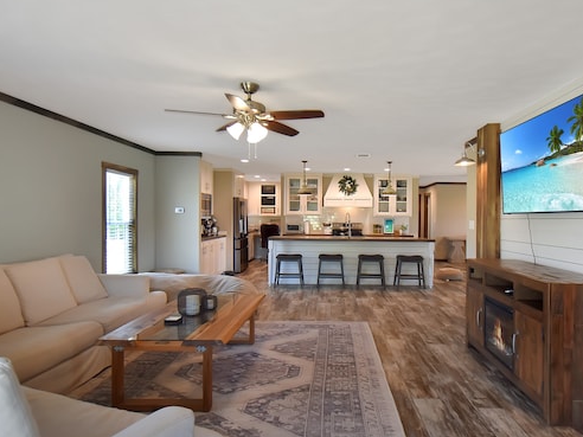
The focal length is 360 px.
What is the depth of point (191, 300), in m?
3.002
